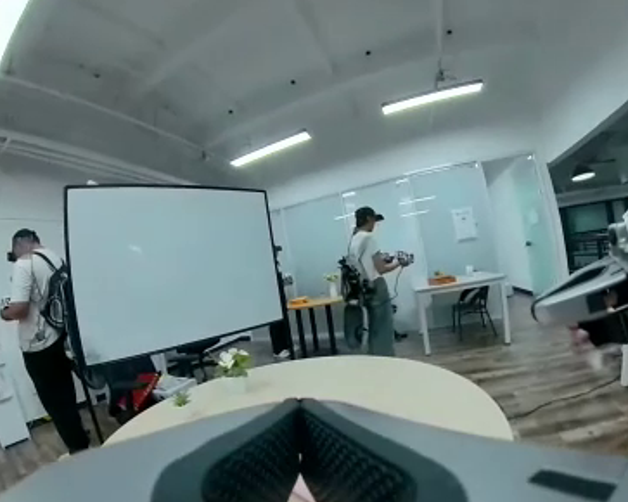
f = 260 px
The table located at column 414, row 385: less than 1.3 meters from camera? yes
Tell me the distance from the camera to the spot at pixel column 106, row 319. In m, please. 1.0
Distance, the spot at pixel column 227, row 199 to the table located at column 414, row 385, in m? 1.4
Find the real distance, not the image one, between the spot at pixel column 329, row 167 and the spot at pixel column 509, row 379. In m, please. 3.8
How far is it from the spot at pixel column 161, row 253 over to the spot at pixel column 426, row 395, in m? 1.3
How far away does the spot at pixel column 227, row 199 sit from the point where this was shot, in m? 1.5
